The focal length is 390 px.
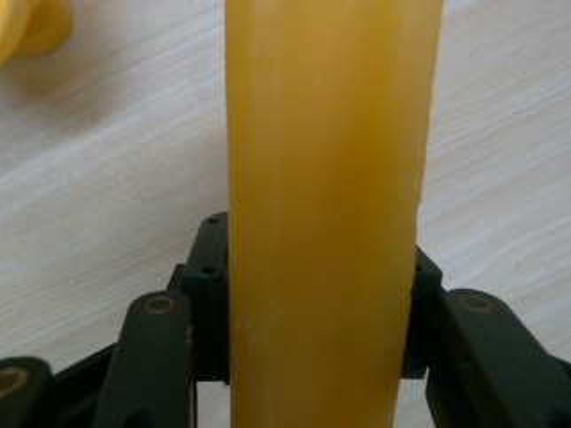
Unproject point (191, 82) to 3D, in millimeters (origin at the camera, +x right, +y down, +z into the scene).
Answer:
(-39, -55, 160)

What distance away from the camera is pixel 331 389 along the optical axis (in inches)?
2.75

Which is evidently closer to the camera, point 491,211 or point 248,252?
point 248,252

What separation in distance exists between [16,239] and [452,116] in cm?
20.1

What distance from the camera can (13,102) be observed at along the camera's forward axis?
15.2 centimetres

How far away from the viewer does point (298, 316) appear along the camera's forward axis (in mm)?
66

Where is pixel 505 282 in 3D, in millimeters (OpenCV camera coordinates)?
(108, 34, 196)

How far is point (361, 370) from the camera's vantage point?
0.070 metres

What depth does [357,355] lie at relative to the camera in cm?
6.9

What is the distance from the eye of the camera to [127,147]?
0.160 metres

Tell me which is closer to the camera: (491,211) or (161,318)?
(161,318)

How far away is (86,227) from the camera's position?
0.163 metres

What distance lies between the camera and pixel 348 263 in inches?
2.51

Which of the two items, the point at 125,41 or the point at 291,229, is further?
the point at 125,41

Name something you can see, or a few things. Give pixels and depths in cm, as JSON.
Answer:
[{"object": "orange slab", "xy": [325, 222], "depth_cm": 6.1}]

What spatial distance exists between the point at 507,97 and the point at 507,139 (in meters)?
0.020

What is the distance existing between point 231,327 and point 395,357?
0.032 m
